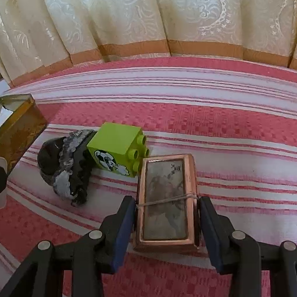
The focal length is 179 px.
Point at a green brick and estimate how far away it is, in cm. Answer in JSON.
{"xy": [117, 152], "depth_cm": 13.0}
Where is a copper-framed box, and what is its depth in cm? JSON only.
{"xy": [166, 201], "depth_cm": 11.5}
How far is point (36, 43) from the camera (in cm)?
30.5
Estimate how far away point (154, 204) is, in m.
0.115
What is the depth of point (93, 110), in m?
0.226
